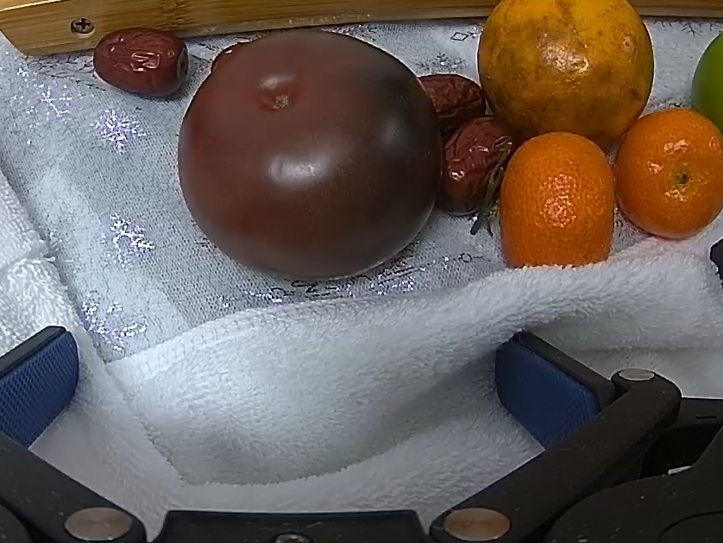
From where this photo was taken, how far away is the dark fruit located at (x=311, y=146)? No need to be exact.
14 centimeters.
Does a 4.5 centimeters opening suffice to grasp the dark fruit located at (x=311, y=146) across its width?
No.
